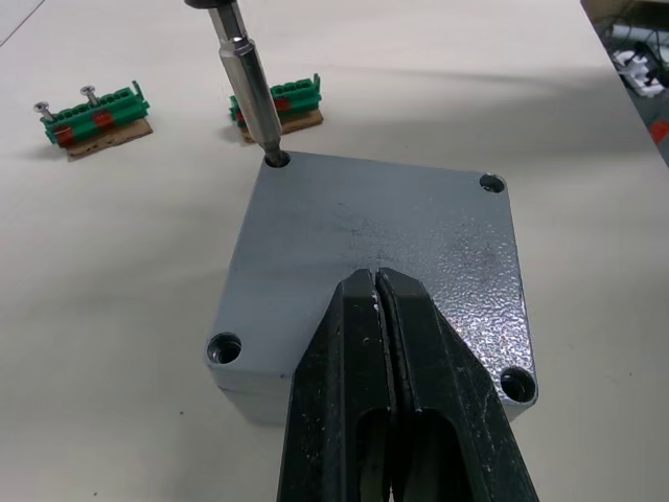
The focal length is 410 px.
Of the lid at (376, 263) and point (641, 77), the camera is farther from point (641, 77).
